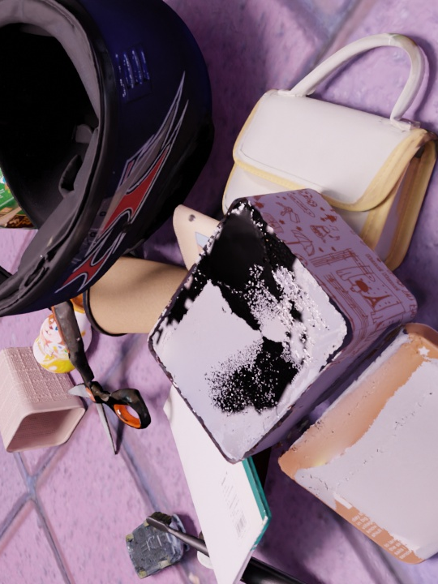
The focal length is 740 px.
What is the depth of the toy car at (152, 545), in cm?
82.1
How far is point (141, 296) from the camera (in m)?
0.717
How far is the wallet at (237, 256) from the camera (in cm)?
64.8
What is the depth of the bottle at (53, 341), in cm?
91.1
